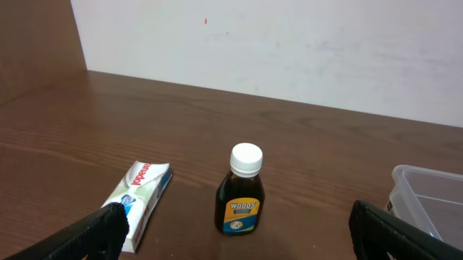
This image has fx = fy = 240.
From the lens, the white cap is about 0.221 m away.
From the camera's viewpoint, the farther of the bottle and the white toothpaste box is the white toothpaste box.
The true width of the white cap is 0.029 m.
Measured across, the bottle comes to 0.045 m.
